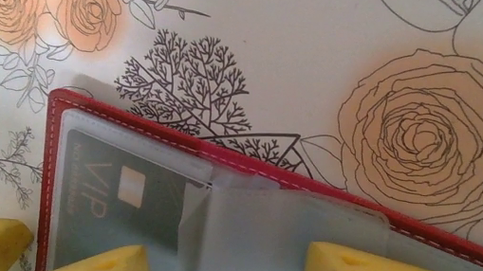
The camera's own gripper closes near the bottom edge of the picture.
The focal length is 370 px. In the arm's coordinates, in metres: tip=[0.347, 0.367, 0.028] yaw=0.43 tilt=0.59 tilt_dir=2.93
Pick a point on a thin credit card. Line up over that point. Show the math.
Thin credit card: at (121, 200)
Spot straight below the gripper: (237, 253)
Offset right in the picture ≈ -0.038 m
Offset up in the picture ≈ 0.010 m
Picture right, in the arm's axes = (cos(yaw), sin(yaw)) = (cos(0.43), sin(0.43)) = (0.909, 0.417)
Picture up, in the arm's axes = (-sin(yaw), cos(yaw)) = (-0.417, 0.909)
Move = offset right * picture right + offset up * picture up = -0.038 * (0.909, 0.417) + 0.010 * (-0.417, 0.909) = (-0.039, -0.007) m
New position = tip + move = (0.347, 0.367) + (-0.039, -0.007) = (0.308, 0.360) m
Distance to move = sqrt((-0.039)^2 + (-0.007)^2) = 0.040 m
Lined up before moving (within 0.02 m)? 0.040 >= 0.02, so no
